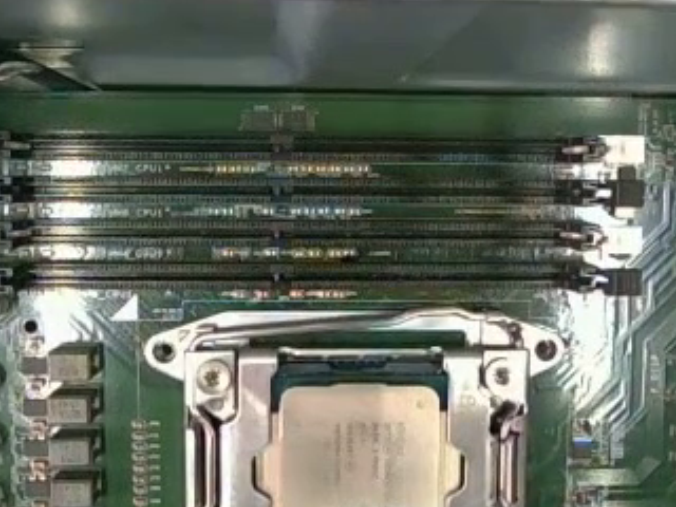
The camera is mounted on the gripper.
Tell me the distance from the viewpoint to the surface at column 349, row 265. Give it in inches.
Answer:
About 8.0 in.
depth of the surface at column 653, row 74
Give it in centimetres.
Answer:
Roughly 17.0 cm from the viewpoint.
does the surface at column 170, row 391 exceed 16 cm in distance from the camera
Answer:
Yep
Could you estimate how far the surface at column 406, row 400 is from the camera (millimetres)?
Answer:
I'd estimate 201 mm.
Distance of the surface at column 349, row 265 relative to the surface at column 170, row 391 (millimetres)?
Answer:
My estimate is 54 mm.
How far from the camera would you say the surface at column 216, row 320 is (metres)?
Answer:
0.204 m from the camera.
